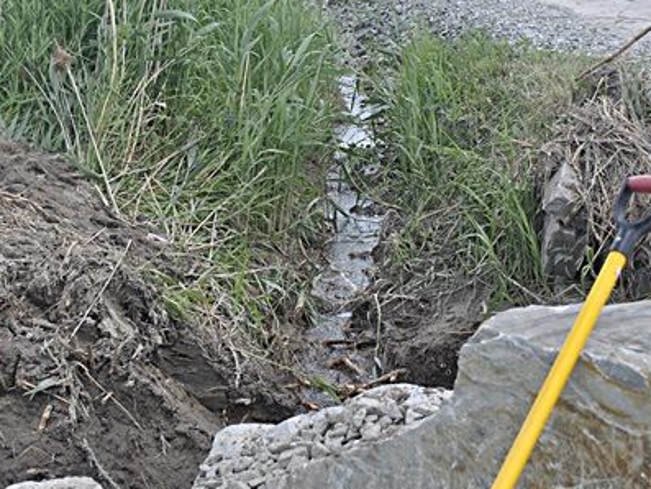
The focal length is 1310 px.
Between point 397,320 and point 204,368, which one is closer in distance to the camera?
point 204,368

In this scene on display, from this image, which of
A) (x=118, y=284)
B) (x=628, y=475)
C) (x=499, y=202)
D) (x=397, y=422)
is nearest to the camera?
(x=628, y=475)

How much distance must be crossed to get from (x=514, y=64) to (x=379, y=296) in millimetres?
1858

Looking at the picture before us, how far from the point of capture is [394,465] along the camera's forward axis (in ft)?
10.8

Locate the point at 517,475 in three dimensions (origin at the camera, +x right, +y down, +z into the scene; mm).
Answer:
(405, 487, 2781)

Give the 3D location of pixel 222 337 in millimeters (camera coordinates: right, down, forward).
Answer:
(-431, 386, 5448)

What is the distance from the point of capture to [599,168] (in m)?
5.97

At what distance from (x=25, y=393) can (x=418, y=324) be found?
2352mm

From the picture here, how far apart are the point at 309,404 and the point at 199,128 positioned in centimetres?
200

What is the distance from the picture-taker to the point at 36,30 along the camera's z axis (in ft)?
22.2

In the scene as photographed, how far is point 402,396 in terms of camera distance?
4.51 meters

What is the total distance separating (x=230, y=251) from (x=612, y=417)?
3.52 metres

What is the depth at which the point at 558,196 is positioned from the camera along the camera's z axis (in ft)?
19.2

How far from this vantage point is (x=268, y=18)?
7880mm

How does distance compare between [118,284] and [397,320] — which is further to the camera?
[397,320]

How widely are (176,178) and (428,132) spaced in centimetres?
171

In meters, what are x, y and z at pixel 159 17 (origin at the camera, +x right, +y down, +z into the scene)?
(-0.89, -1.23, 7.03)

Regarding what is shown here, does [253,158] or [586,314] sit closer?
[586,314]

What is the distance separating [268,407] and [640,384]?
266 centimetres

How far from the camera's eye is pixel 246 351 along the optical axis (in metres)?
5.51

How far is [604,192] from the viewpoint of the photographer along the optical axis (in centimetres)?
589

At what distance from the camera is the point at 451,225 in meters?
6.71

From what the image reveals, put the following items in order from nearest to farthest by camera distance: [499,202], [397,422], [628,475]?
[628,475], [397,422], [499,202]
